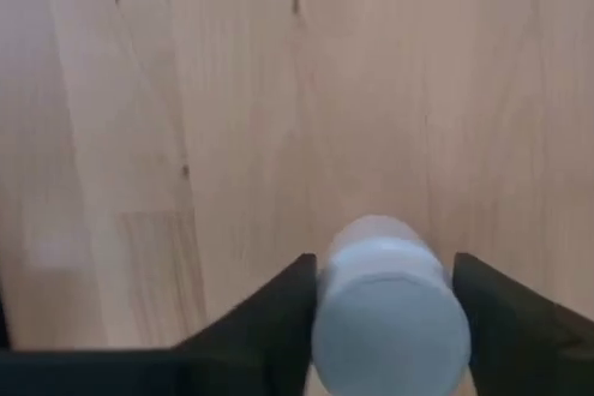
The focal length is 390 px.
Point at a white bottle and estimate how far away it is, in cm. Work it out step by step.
Location: (393, 337)
Endpoints: (318, 308), (468, 328)
Span in the image = sqrt((468 - 318)^2 + (328 - 308)^2) = 151 px
Actual span ≈ 3.2 cm
Depth = focal length * actual span / span in the image = 390 * 3.2 / 151 = 8.3 cm
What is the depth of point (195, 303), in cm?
15.9
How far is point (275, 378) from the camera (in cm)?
6.6
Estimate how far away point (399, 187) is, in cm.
14.6
